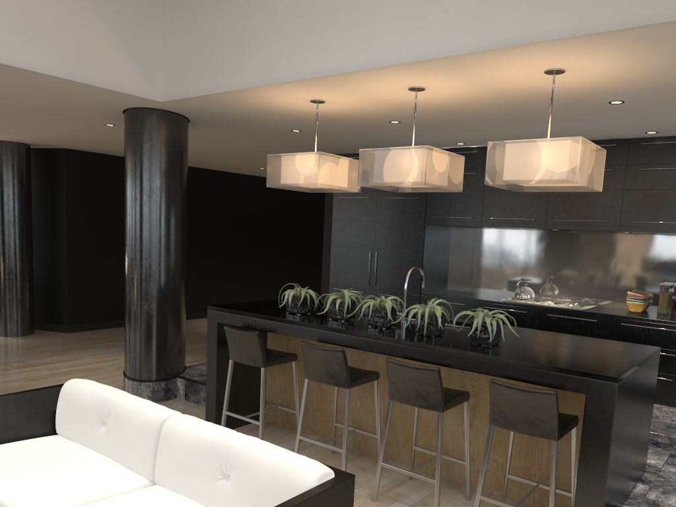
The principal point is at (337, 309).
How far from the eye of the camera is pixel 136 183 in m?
5.34

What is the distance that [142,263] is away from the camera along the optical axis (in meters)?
5.42

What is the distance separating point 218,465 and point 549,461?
2222mm

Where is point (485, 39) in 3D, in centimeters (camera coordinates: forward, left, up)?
(318, -81, 148)

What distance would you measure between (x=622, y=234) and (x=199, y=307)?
285 inches

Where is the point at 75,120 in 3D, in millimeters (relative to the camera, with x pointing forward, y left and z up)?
(6083, 2739, 1972)

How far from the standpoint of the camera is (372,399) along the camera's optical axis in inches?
178

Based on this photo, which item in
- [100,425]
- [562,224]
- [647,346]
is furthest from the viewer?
[562,224]

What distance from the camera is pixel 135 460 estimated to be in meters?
2.89

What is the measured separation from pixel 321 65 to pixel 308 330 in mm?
1793

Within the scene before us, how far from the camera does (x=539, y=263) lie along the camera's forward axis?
6.86 m

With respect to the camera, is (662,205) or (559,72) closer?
(559,72)

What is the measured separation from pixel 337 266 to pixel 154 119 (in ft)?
10.7

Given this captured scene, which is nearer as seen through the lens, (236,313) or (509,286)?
(236,313)

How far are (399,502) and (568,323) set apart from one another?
321 cm

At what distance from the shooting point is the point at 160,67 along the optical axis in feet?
16.1

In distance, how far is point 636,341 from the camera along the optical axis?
5.65 metres

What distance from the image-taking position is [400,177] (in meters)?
3.90

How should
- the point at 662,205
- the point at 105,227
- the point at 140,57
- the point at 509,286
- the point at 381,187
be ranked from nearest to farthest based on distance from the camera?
the point at 381,187, the point at 140,57, the point at 662,205, the point at 509,286, the point at 105,227

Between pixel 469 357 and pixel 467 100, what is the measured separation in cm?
210

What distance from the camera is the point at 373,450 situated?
4555 millimetres

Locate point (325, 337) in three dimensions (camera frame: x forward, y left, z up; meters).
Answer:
(4.02, 0.09, -0.19)
